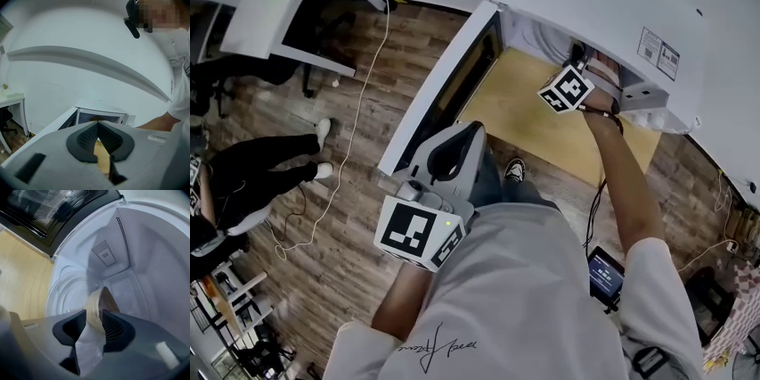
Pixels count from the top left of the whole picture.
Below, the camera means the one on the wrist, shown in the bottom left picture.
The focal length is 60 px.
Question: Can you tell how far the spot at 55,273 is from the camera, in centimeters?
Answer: 11.3 centimeters

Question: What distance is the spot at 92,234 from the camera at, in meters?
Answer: 0.106 meters

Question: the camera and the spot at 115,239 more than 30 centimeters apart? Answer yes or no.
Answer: no

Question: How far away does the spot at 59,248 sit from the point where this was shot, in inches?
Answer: 4.8 inches

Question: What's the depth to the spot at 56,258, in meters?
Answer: 0.136 meters

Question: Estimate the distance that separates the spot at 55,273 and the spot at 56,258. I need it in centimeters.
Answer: 5.9 centimeters

